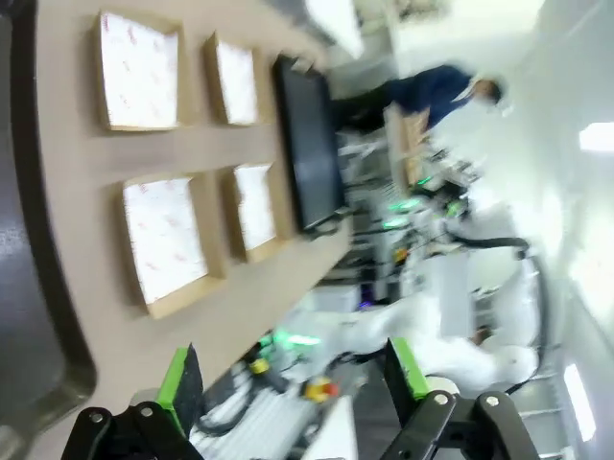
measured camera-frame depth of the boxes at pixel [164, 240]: 0.38 metres
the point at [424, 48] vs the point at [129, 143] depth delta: 3.05 metres
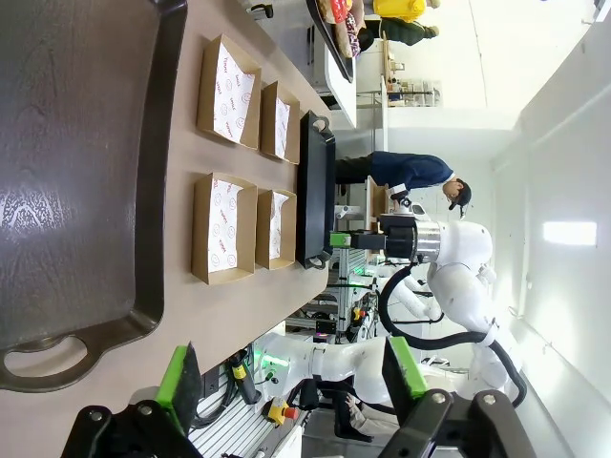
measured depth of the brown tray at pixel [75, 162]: 0.25 metres
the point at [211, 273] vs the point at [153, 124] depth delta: 0.15 metres
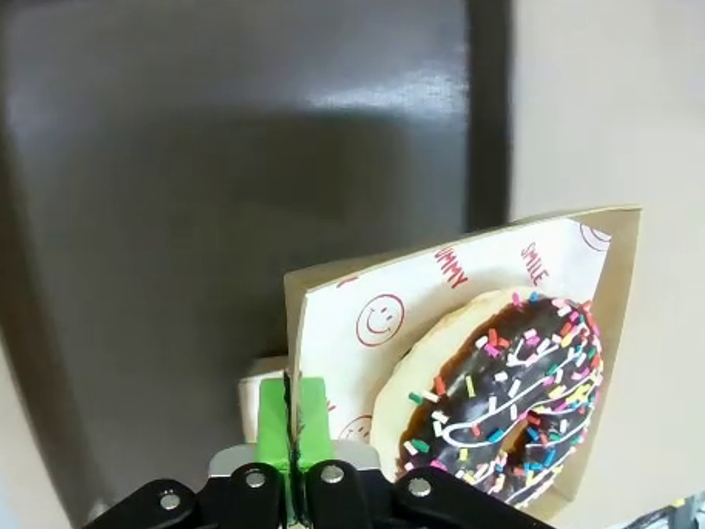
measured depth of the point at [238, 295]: 0.30 metres
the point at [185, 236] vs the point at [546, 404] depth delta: 0.11 metres
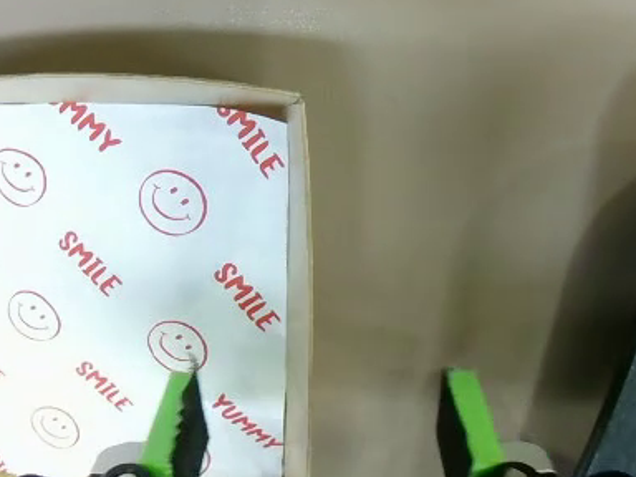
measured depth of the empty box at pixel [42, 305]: 0.16 metres
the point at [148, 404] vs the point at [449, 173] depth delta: 0.04 metres
